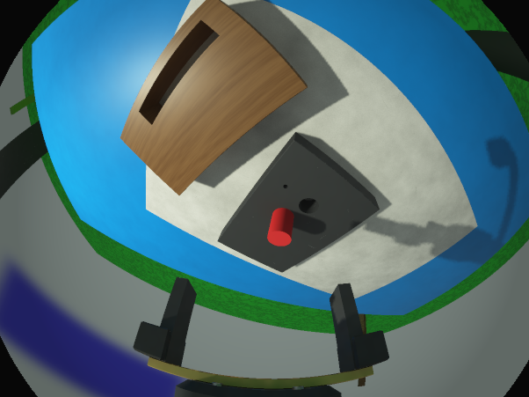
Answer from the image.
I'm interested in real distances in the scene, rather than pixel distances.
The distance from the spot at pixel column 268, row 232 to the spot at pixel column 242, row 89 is 133 mm.
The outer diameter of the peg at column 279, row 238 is 24 mm.
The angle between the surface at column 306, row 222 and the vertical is 90 degrees.
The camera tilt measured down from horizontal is 49 degrees.
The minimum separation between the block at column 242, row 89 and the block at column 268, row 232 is 30 mm.
